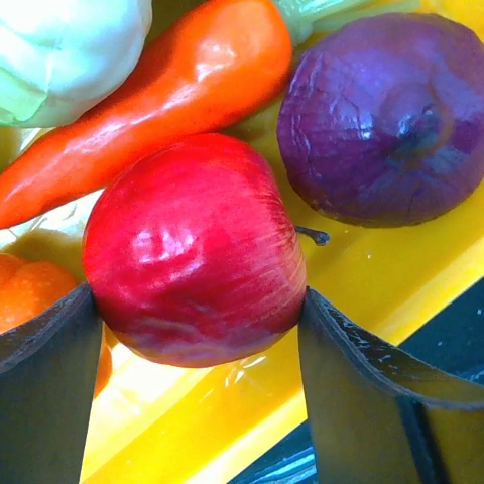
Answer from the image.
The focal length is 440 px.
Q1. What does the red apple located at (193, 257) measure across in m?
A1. 0.060

